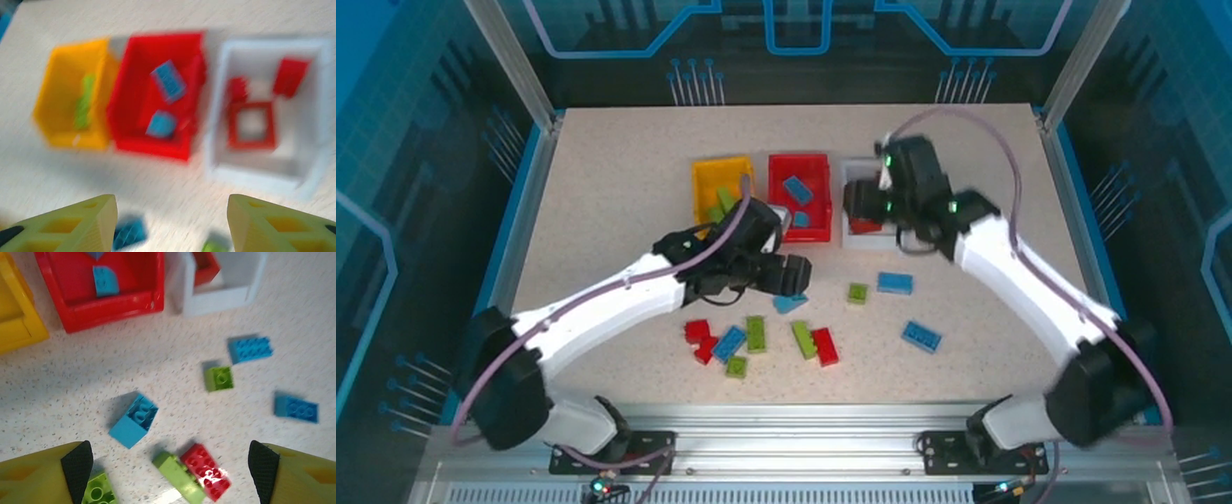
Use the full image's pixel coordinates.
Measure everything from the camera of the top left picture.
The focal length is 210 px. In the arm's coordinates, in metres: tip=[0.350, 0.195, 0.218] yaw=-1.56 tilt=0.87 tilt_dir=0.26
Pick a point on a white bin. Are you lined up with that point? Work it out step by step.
White bin: pixel (252, 176)
Going straight down, the gripper lands at: (215, 206)
Gap right in the image ≈ 0.049 m
Gap up in the image ≈ 0.031 m
Image right, in the arm's axes = (cos(yaw), sin(yaw)) = (cos(-1.56), sin(-1.56)) = (0.011, -1.000)
Image up, in the arm's axes = (-sin(yaw), cos(yaw)) = (1.000, 0.011)
Move = gap right · image right + gap up · image up = 0.049 · (0.011, -1.000) + 0.031 · (1.000, 0.011) = (0.032, -0.049) m
Goal = tip + move = (0.350, 0.195) + (0.032, -0.049) = (0.382, 0.146) m
Distance to move = √(0.032² + (-0.049)²) = 0.059 m
Lined up (within 0.02 m)? 0.059 ≥ 0.02, so no
